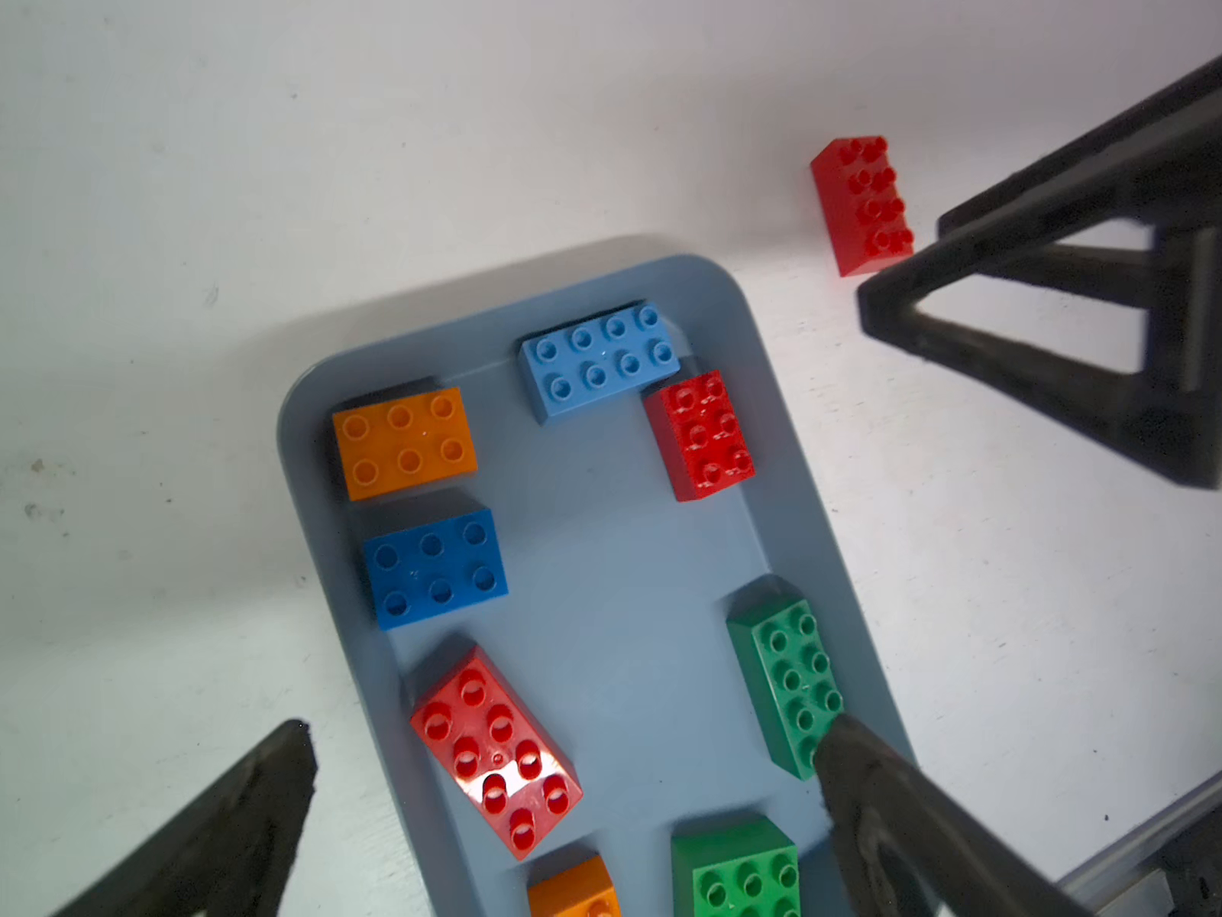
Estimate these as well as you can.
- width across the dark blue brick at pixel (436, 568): 3.1cm.
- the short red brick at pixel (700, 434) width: 3.7cm.
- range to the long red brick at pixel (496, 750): 19.0cm.
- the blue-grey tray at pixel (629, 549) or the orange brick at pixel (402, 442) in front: The orange brick.
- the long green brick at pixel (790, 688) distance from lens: 21.9cm.
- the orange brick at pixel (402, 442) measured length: 4.8cm.
